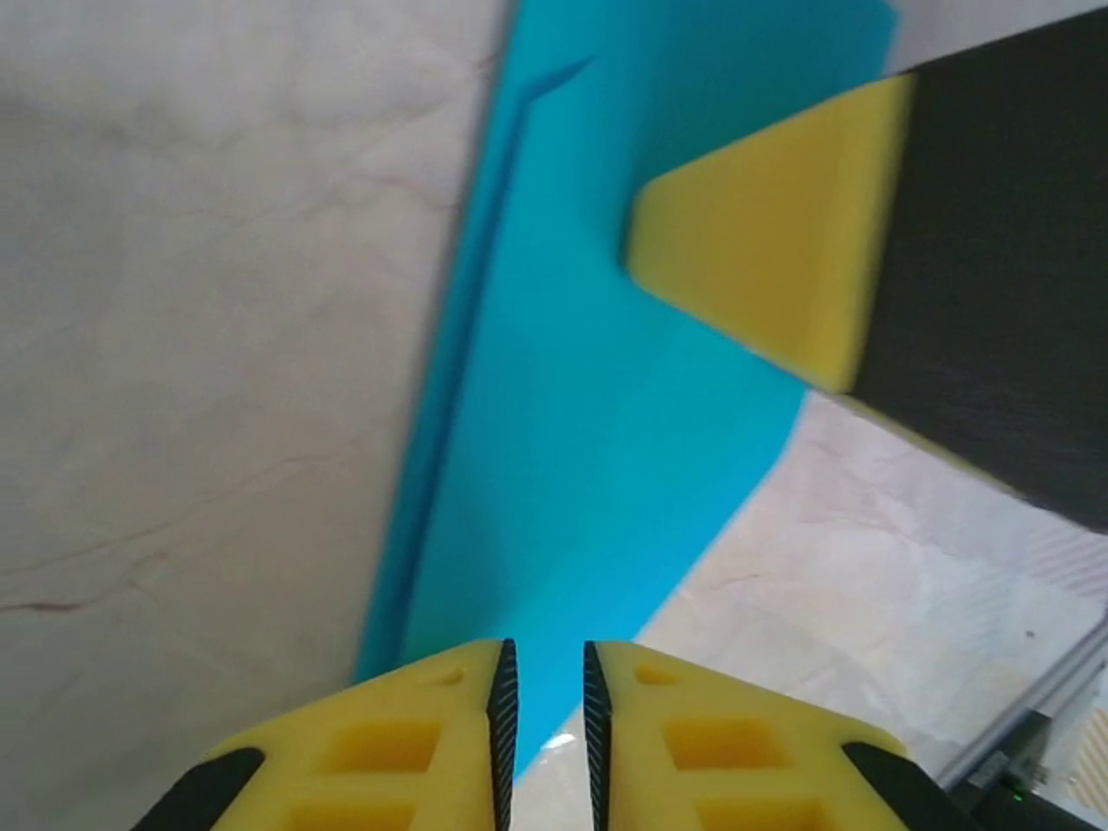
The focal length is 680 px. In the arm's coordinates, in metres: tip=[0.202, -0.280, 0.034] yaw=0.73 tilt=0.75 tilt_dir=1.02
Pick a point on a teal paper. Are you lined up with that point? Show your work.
Teal paper: pixel (594, 433)
Spot straight below the gripper: (477, 625)
Error right in the picture ≈ 0.023 m
Error up in the picture ≈ 0.027 m
Picture right, in the arm's axes = (cos(yaw), sin(yaw)) = (cos(0.73), sin(0.73)) = (0.745, 0.667)
Picture up, in the arm's axes = (-sin(yaw), cos(yaw)) = (-0.667, 0.745)
Move = error right × picture right + error up × picture up = 0.023 × (0.745, 0.667) + 0.027 × (-0.667, 0.745) = (-0.001, 0.035) m
New position = tip + move = (0.202, -0.280) + (-0.001, 0.035) = (0.201, -0.245) m
Length of the move = √((-0.001)² + 0.035²) = 0.035 m
Lined up (within 0.02 m)? 0.035 ≥ 0.02, so no
